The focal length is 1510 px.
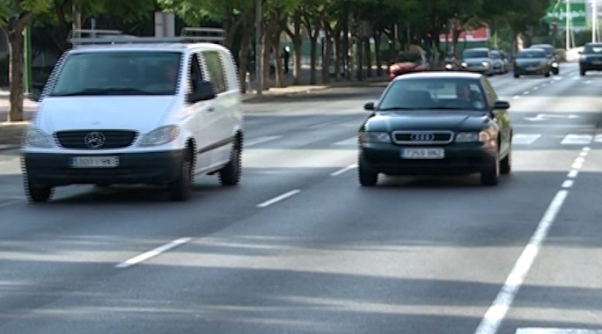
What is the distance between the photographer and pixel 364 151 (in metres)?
19.0

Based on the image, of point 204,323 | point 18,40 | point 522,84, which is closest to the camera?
point 204,323

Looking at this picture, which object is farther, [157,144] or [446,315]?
[157,144]

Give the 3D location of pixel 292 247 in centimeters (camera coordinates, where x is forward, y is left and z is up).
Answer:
(1342, 7, -72)

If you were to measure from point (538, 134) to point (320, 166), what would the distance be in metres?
9.83

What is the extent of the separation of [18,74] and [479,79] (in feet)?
64.1

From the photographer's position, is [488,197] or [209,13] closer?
[488,197]

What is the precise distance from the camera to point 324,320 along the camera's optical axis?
9665mm

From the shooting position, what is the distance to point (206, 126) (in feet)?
60.5

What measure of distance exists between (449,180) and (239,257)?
27.0 ft

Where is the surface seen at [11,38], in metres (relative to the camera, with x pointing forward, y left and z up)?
(37.08, 7.14, 3.19)

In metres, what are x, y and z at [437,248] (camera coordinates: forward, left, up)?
(13.36, -1.21, -0.72)

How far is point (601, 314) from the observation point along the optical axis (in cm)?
996

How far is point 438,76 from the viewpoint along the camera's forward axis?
67.4 ft

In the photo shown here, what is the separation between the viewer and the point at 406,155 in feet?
61.4

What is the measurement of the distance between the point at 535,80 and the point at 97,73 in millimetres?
57172

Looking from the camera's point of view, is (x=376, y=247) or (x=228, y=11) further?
(x=228, y=11)

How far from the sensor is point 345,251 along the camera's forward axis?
13105mm

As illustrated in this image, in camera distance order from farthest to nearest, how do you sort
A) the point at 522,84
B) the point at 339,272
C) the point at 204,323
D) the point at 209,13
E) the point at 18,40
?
the point at 522,84
the point at 209,13
the point at 18,40
the point at 339,272
the point at 204,323

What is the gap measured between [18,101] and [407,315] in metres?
29.7

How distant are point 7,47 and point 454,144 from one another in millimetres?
56777

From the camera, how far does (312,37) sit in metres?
76.4

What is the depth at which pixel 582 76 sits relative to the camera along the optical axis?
7994cm
